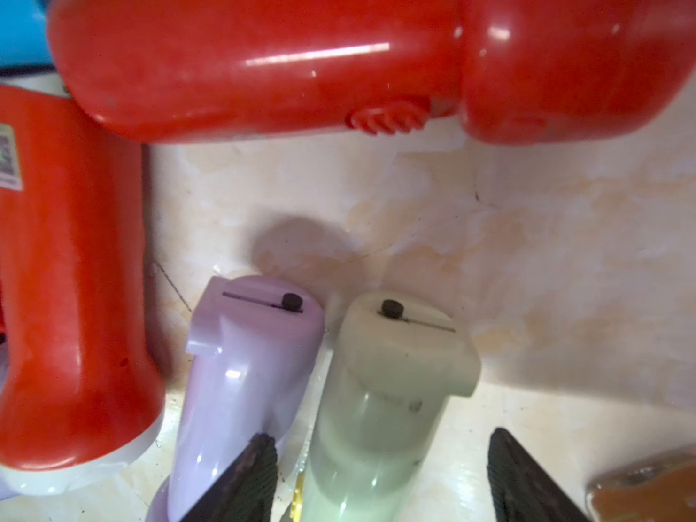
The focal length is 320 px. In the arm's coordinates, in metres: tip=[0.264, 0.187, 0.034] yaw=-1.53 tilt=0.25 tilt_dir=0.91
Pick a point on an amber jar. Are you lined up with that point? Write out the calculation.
Amber jar: at (693, 512)
Spot straight below the gripper: (383, 451)
Offset right in the image: about 0.092 m
Offset up in the image: about -0.014 m
Image right, in the arm's axes = (cos(yaw), sin(yaw)) = (cos(-1.53), sin(-1.53)) = (0.041, -0.999)
Image up, in the arm's axes = (-sin(yaw), cos(yaw)) = (0.999, 0.041)
Move = offset right * image right + offset up * image up = 0.092 * (0.041, -0.999) + (-0.014) * (0.999, 0.041) = (-0.010, -0.092) m
Target = tip + move = (0.264, 0.187) + (-0.010, -0.092) = (0.254, 0.095) m
Length of the move = sqrt((-0.010)^2 + (-0.092)^2) = 0.093 m
Lined up (within 0.02 m)? 0.093 >= 0.02, so no
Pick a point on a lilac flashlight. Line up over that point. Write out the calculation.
Lilac flashlight: at (245, 361)
Spot straight below the gripper: (383, 451)
Offset right in the image: about -0.037 m
Offset up in the image: about 0.030 m
Image right, in the arm's axes = (cos(yaw), sin(yaw)) = (cos(-1.53), sin(-1.53)) = (0.041, -0.999)
Image up, in the arm's axes = (-sin(yaw), cos(yaw)) = (0.999, 0.041)
Move = offset right * image right + offset up * image up = -0.037 * (0.041, -0.999) + 0.030 * (0.999, 0.041) = (0.028, 0.038) m
Target = tip + move = (0.264, 0.187) + (0.028, 0.038) = (0.292, 0.225) m
Length of the move = sqrt(0.028^2 + 0.038^2) = 0.047 m
Lined up already (within 0.02 m)? 0.047 >= 0.02, so no
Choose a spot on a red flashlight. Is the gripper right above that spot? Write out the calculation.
Red flashlight: at (283, 73)
Spot straight below the gripper: (383, 451)
Offset right in the image: about -0.017 m
Offset up in the image: about 0.093 m
Image right, in the arm's axes = (cos(yaw), sin(yaw)) = (cos(-1.53), sin(-1.53)) = (0.041, -0.999)
Image up, in the arm's axes = (-sin(yaw), cos(yaw)) = (0.999, 0.041)
Move = offset right * image right + offset up * image up = -0.017 * (0.041, -0.999) + 0.093 * (0.999, 0.041) = (0.092, 0.021) m
Target = tip + move = (0.264, 0.187) + (0.092, 0.021) = (0.356, 0.208) m
Length of the move = sqrt(0.092^2 + 0.021^2) = 0.094 m
Lined up (within 0.02 m)? 0.094 >= 0.02, so no
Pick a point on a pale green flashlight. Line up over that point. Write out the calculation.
Pale green flashlight: at (382, 386)
Spot straight below the gripper: (383, 451)
Offset right in the image: about 0.001 m
Offset up in the image: about 0.027 m
Image right, in the arm's axes = (cos(yaw), sin(yaw)) = (cos(-1.53), sin(-1.53)) = (0.041, -0.999)
Image up, in the arm's axes = (-sin(yaw), cos(yaw)) = (0.999, 0.041)
Move = offset right * image right + offset up * image up = 0.001 * (0.041, -0.999) + 0.027 * (0.999, 0.041) = (0.027, 0.000) m
Target = tip + move = (0.264, 0.187) + (0.027, 0.000) = (0.291, 0.187) m
Length of the move = sqrt(0.027^2 + 0.000^2) = 0.027 m
Lined up already (within 0.02 m)? 0.027 >= 0.02, so no
